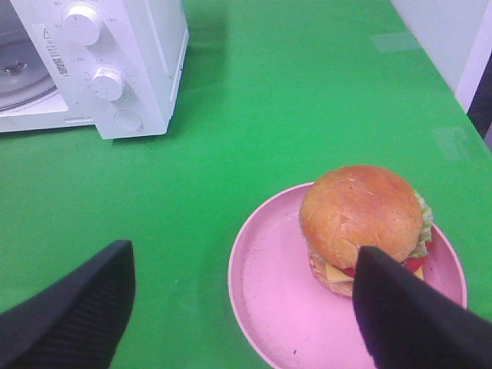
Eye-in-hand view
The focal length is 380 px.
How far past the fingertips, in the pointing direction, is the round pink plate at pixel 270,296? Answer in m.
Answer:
Something like 0.191m.
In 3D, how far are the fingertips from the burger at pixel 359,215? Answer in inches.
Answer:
About 7.6in from the burger at pixel 359,215.
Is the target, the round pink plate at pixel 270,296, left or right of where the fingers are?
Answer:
I'm going with right.
